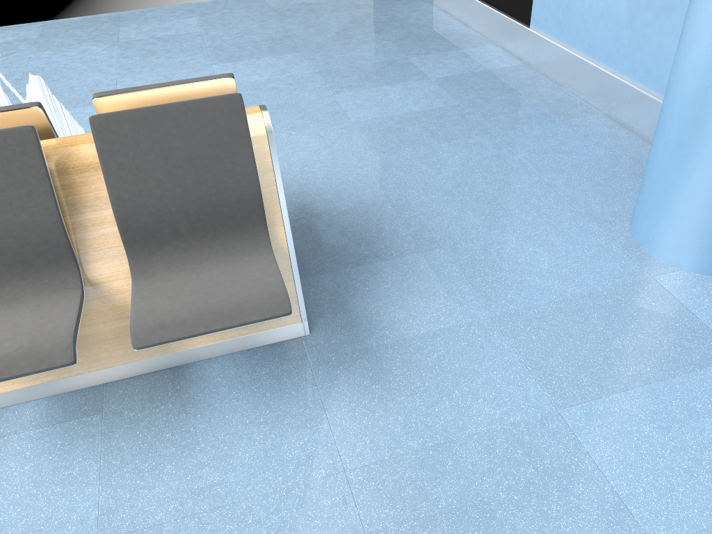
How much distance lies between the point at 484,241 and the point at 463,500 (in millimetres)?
1331

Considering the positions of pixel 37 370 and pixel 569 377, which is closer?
pixel 37 370

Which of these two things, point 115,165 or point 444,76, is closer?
point 115,165

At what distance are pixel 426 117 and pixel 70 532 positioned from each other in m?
3.05

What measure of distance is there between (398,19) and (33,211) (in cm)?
448

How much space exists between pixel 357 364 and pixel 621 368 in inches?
36.9

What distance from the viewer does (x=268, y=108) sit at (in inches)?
165

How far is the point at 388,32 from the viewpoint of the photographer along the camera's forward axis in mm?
5389

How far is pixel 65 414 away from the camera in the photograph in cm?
214

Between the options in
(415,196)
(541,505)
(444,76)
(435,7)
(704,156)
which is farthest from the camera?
(435,7)

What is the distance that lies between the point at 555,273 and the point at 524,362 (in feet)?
1.84

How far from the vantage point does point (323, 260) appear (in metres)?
2.78

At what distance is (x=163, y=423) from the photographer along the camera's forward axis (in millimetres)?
2090

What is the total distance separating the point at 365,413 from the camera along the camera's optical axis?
2.08 m

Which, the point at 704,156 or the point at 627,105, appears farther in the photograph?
the point at 627,105

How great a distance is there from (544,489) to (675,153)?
144 centimetres

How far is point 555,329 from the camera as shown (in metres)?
2.36

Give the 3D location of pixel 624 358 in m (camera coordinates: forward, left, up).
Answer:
(2.22, -0.97, -0.33)

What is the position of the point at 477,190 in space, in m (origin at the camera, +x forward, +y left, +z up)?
(3.20, -0.63, 0.39)

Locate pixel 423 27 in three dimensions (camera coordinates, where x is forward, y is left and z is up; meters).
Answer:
(5.45, -0.59, 2.12)

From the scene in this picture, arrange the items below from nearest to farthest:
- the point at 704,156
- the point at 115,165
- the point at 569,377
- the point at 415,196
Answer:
the point at 115,165 < the point at 569,377 < the point at 704,156 < the point at 415,196

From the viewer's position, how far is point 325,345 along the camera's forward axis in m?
2.35

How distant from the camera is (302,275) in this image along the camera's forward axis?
8.87 feet
